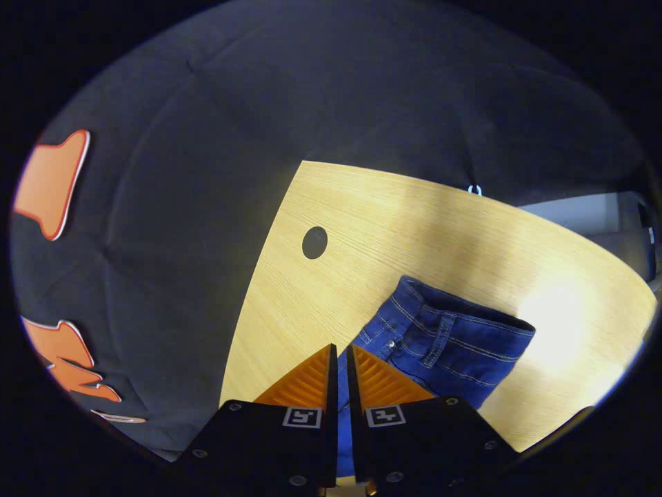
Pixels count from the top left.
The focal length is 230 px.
| depth to the spot at <438, 266> (inches) | 9.0 |
| the spot at <293, 375> depth (from camera) (inches) | 3.8 |
| farther item, the spot at <419, 144> vs the spot at <196, 267> | spot at <419, 144> |
| line length the spot at <293, 375> to the spot at <285, 115> (inches) | 17.8 |
